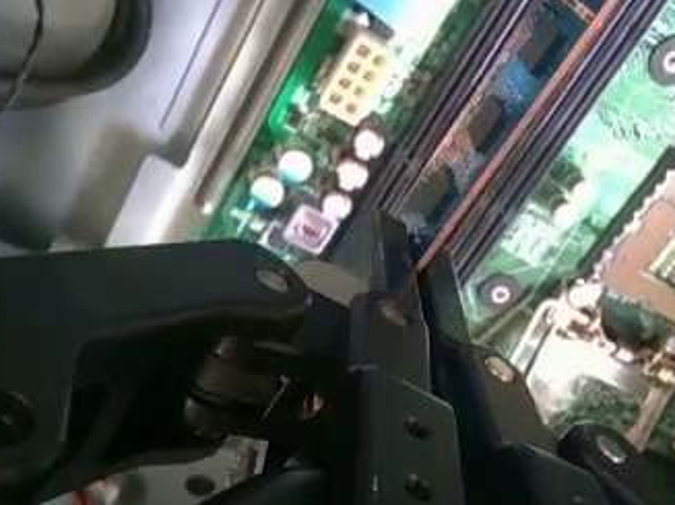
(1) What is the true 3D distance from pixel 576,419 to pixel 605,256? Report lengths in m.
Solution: I'd say 0.061 metres.
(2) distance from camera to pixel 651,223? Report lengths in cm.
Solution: The depth is 21.7 centimetres.
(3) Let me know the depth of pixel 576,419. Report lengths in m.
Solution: I'd estimate 0.253 metres.
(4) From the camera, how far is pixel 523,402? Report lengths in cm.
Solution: Looks like 11.7 centimetres.
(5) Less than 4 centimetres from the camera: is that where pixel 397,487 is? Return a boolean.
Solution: false
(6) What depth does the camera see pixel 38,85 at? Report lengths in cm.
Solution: 20.2 centimetres.
